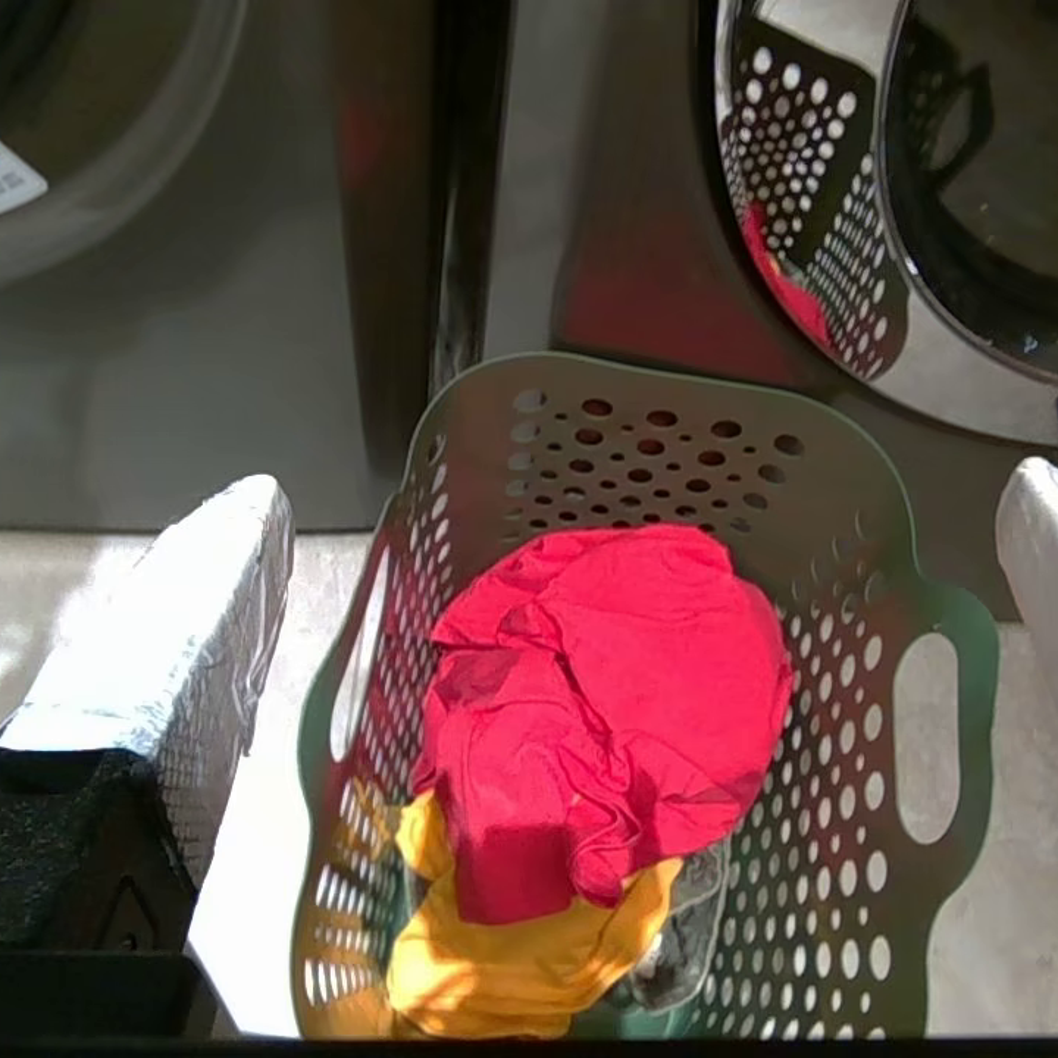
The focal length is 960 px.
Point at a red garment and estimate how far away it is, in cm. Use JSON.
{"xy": [614, 678], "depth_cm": 59.5}
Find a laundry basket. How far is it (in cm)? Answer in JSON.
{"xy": [569, 443], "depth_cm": 59.2}
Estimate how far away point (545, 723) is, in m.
0.593
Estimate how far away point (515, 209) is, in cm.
47.5
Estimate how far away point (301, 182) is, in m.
0.462
